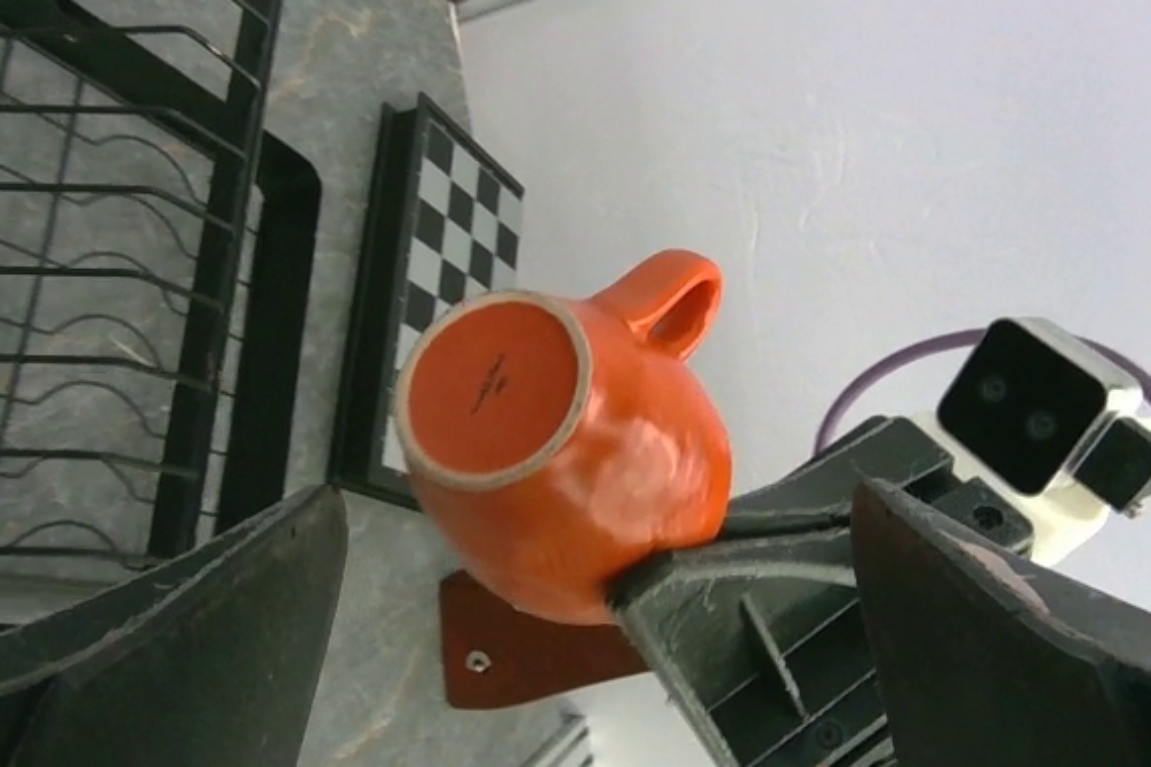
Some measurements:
In terms of distance to the camera, between the rack and the orange mug the larger belongs to the rack.
The Euclidean distance from the rack at (23, 275) to the orange mug at (558, 422) measures 379 mm.
The width across the orange mug works out to 63 mm.
